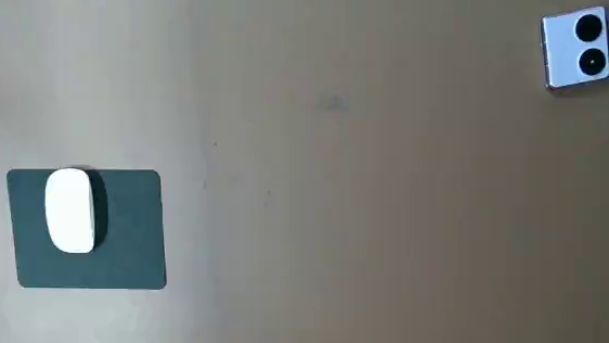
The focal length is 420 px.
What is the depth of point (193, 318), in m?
0.584
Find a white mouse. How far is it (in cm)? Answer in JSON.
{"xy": [69, 217], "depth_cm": 55.2}
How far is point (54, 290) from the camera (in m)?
0.583
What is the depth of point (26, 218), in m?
0.569
